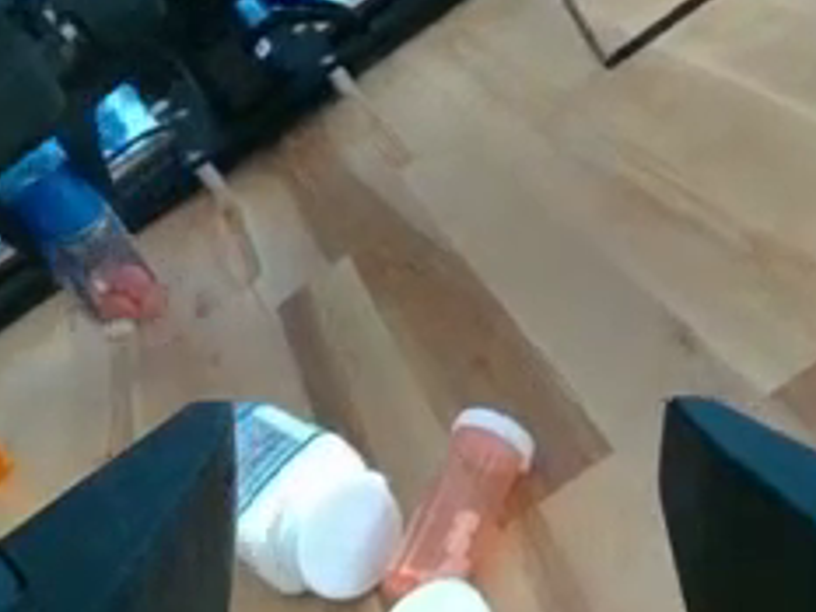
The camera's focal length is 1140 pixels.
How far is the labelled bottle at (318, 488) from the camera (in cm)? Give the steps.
Real span: about 5.3 cm
Edges: (318, 428), (318, 592)
Apparent span = 592 - 428 = 164 px
Depth = focal length * real span / apparent span = 1140 * 5.3 / 164 = 36.8 cm
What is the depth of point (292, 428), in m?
0.39
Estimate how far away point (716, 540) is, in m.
0.09
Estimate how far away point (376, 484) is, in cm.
36.3
